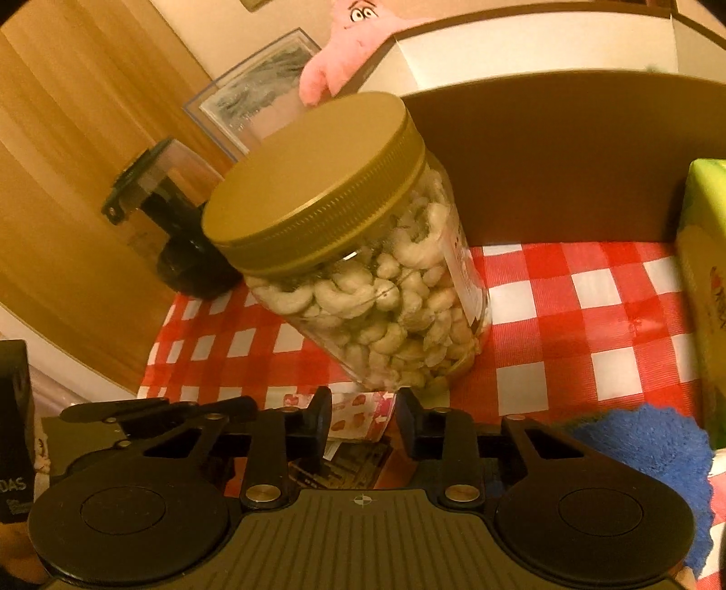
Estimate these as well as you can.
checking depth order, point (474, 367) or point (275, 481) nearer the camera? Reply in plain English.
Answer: Point (275, 481) is closer.
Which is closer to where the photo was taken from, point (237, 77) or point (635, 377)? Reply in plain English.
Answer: The nearer one is point (635, 377).
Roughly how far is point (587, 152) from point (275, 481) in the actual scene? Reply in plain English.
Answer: Roughly 19.2 cm.
